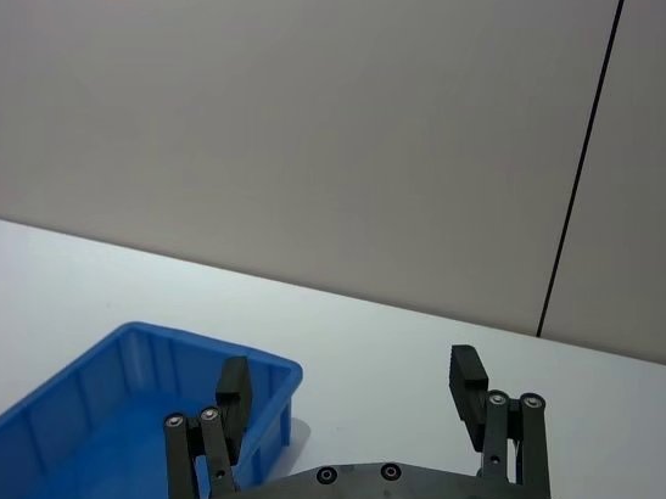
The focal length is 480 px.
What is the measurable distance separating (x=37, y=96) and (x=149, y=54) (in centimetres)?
22.1

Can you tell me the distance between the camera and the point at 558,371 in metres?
0.509

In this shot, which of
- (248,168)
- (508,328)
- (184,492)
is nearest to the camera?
(184,492)

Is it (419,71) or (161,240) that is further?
(161,240)

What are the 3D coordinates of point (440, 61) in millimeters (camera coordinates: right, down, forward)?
(111, -196, 494)

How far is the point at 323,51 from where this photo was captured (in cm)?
53.2

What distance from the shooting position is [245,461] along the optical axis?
310mm

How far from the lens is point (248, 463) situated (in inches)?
13.10

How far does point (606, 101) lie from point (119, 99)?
0.593 m

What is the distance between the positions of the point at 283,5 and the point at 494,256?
37.2 centimetres

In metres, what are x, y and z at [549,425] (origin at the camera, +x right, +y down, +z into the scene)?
(0.200, 0.162, 0.440)

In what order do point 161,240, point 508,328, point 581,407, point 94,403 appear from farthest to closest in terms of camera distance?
point 161,240 → point 508,328 → point 581,407 → point 94,403

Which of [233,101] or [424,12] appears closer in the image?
[424,12]

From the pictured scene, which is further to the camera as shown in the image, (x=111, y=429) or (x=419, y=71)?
(x=419, y=71)

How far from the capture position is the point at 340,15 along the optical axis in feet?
1.675

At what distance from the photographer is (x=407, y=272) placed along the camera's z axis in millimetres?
603

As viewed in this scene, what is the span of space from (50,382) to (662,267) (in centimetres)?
58.1

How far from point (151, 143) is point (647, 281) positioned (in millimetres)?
633

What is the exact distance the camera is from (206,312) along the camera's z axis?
59.4 centimetres

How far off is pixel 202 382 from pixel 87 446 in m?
0.103

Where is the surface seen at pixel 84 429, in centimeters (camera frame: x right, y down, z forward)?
(-20.7, 15.0, 40.0)

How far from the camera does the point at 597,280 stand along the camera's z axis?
524mm

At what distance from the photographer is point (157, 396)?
1.487 ft
